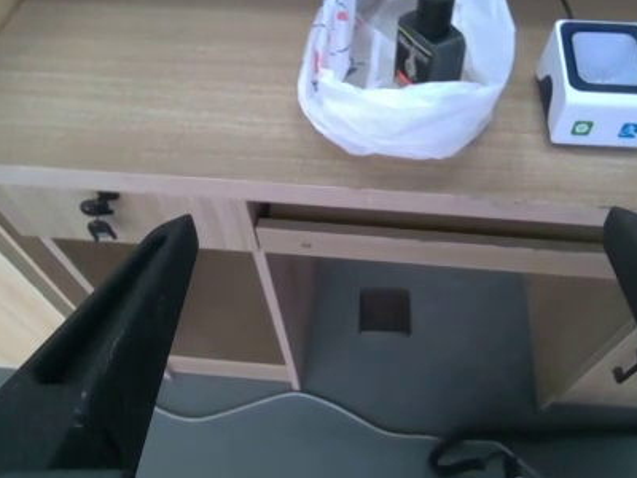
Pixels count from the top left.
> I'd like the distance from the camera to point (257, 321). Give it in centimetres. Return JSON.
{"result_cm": 101.8}
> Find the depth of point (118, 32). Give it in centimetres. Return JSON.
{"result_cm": 60.7}
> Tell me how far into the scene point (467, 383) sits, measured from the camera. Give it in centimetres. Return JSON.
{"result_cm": 105.5}
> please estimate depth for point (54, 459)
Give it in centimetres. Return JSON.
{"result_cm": 7.3}
